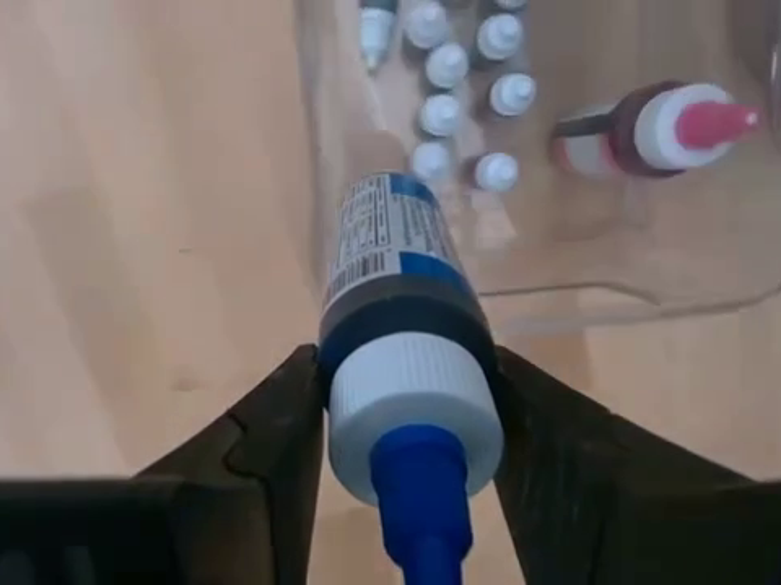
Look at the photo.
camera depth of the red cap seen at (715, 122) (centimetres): 18
